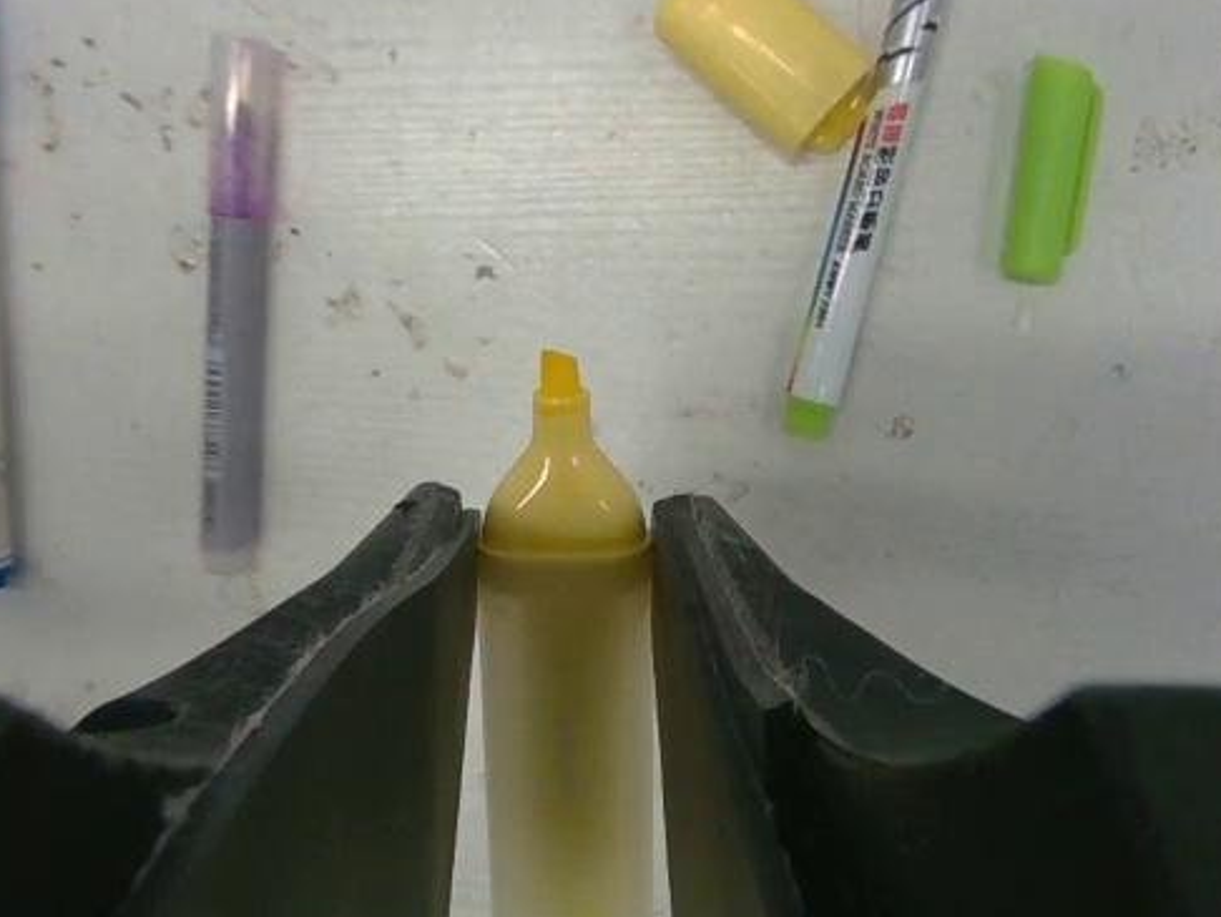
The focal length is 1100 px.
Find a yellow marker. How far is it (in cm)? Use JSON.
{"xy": [566, 546], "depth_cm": 13.9}
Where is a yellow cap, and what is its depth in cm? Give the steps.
Pixel: (790, 74)
Edge pixels: (726, 100), (809, 6)
Size in pixels = sqrt((809 - 726)^2 + (100 - 6)^2) = 125 px
Real size ≈ 2.3 cm
Distance = focal length * real size / size in pixels = 1100 * 2.3 / 125 = 20.2 cm
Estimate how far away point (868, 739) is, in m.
0.07
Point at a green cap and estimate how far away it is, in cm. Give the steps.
Pixel: (1061, 111)
Edge pixels: (1038, 281), (1070, 60)
Size in pixels = sqrt((1070 - 1038)^2 + (281 - 60)^2) = 223 px
Real size ≈ 4.2 cm
Distance = focal length * real size / size in pixels = 1100 * 4.2 / 223 = 20.7 cm
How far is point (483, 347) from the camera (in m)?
0.24
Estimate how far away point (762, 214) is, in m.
0.23
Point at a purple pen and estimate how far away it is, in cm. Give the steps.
Pixel: (249, 64)
Edge pixels: (223, 574), (246, 42)
Size in pixels = sqrt((246 - 223)^2 + (574 - 42)^2) = 532 px
Real size ≈ 12.1 cm
Distance = focal length * real size / size in pixels = 1100 * 12.1 / 532 = 25.0 cm
